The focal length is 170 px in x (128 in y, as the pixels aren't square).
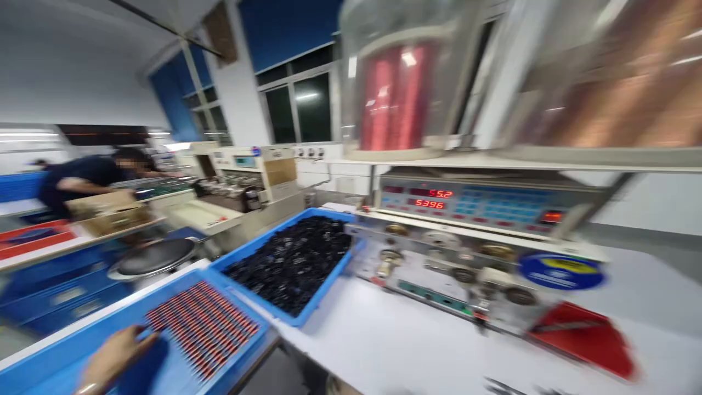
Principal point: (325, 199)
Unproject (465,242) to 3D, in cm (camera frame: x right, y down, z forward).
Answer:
(24.6, 10.1, 30.1)

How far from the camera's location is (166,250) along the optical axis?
902mm

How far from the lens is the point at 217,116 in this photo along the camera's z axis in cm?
387.3

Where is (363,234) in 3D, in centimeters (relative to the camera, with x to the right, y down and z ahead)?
(8.3, 10.2, 37.5)

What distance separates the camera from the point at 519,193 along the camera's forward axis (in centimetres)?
24.9

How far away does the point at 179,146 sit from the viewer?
1955 mm

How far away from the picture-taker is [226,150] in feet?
4.16

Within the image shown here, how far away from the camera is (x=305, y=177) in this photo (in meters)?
2.00

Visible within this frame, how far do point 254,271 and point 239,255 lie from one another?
4.18 inches

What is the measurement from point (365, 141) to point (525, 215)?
0.32 metres

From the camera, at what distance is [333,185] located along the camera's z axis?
1.92 metres

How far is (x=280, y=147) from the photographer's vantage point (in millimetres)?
1227

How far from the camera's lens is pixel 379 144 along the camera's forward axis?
38.2 centimetres

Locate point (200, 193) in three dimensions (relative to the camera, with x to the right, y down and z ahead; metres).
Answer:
(-1.092, -0.064, 1.493)
